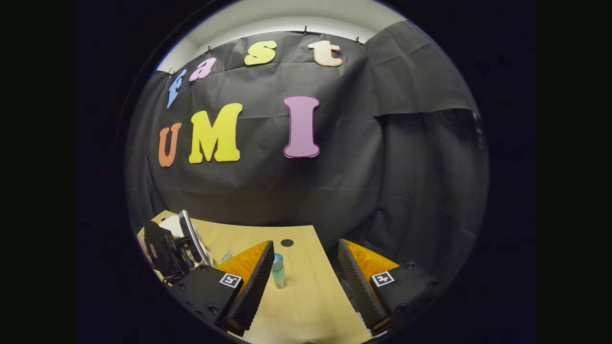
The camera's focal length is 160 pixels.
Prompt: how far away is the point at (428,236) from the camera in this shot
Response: 52.9cm

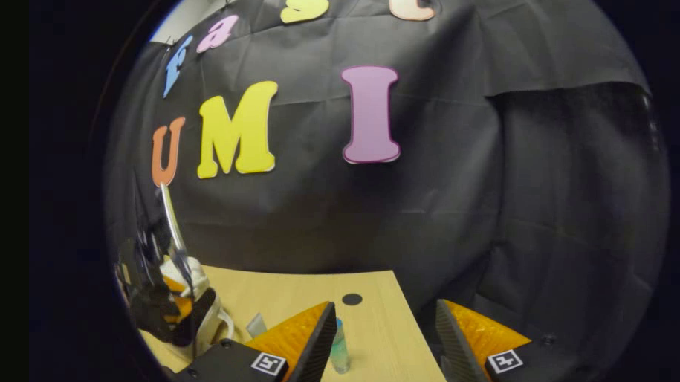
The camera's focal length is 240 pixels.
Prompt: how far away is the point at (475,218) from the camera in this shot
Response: 71.0cm

